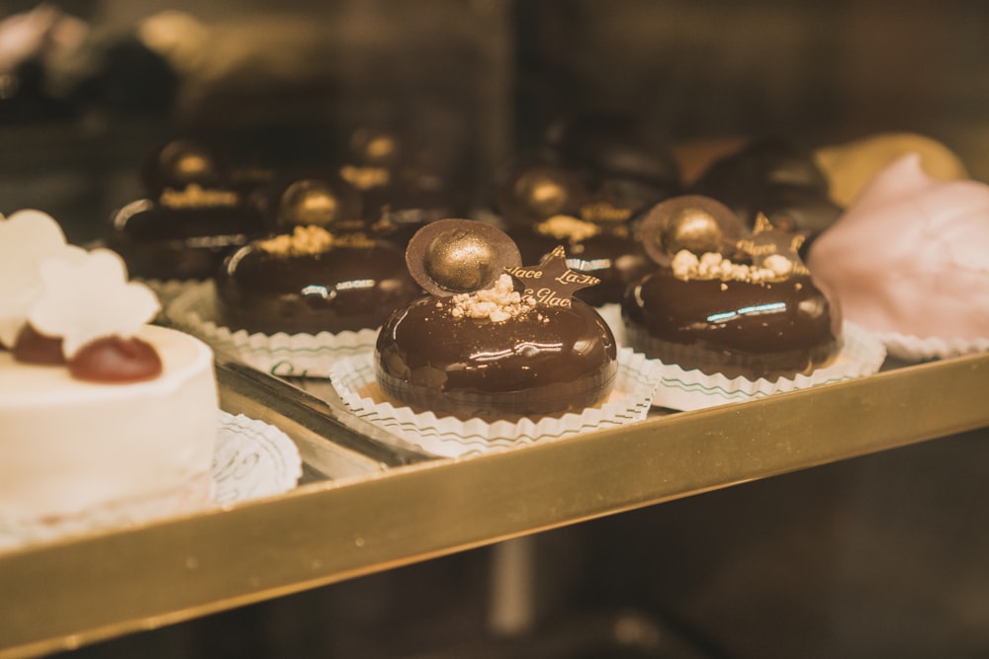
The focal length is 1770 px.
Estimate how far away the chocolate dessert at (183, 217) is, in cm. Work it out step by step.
Opposite edges: (112, 222), (269, 222)
Actual size ≈ 6.0 cm
Size in pixels = 269 − 112 = 157 px
Depth = focal length × actual size ÷ size in pixels = 1770 × 6.0 ÷ 157 = 67.6 cm
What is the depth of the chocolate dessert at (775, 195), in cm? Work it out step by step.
Opposite edges: (725, 156), (831, 225)
Actual size ≈ 5.1 cm
Size in pixels = √((831 − 725)² + (225 − 156)²) = 126 px
Depth = focal length × actual size ÷ size in pixels = 1770 × 5.1 ÷ 126 = 71.6 cm
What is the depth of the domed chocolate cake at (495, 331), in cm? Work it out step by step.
Opposite edges: (374, 346), (617, 346)
Actual size ≈ 7.2 cm
Size in pixels = 617 − 374 = 243 px
Depth = focal length × actual size ÷ size in pixels = 1770 × 7.2 ÷ 243 = 52.4 cm
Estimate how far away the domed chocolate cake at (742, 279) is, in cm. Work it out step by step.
Opposite edges: (621, 307), (840, 307)
Actual size ≈ 7.1 cm
Size in pixels = 840 − 621 = 219 px
Depth = focal length × actual size ÷ size in pixels = 1770 × 7.1 ÷ 219 = 57.4 cm
